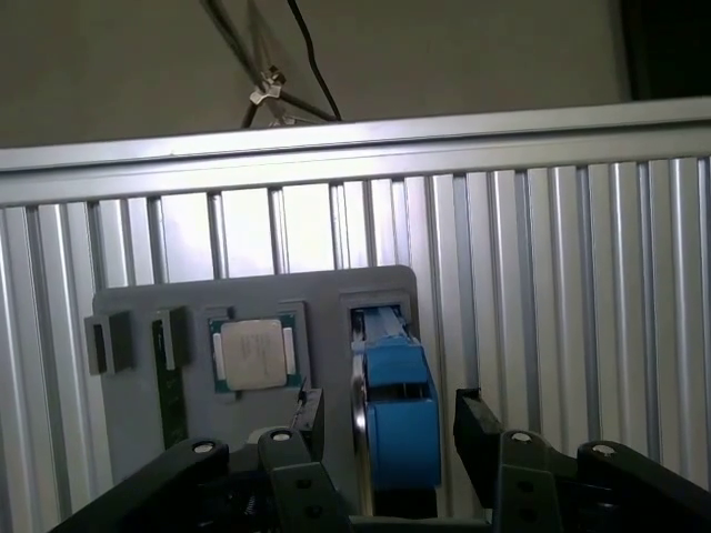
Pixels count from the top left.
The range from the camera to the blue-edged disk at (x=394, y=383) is 14.0 cm.
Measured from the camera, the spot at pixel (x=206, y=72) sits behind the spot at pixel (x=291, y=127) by 78.6 cm.
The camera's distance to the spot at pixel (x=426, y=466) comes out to 13.1 cm.
